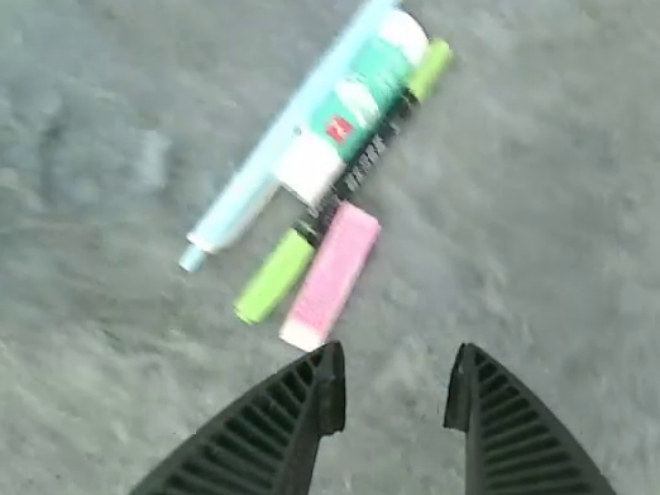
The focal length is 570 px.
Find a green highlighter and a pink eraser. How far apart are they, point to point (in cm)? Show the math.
Green highlighter: at (281, 271), depth ≈ 22.6 cm
Pink eraser: at (354, 231), depth ≈ 22.5 cm
Gap across the image ≈ 3.3 cm
Depth gap = 22.6 − 22.5 = 0.1 cm
Distance = √(gap across the image² + depth gap²) = √(3.3² + 0.1²) = 3.3 cm
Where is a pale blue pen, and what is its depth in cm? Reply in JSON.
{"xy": [253, 186], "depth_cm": 22.5}
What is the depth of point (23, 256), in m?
0.220
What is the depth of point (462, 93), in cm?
24.4
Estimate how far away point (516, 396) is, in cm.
11.6
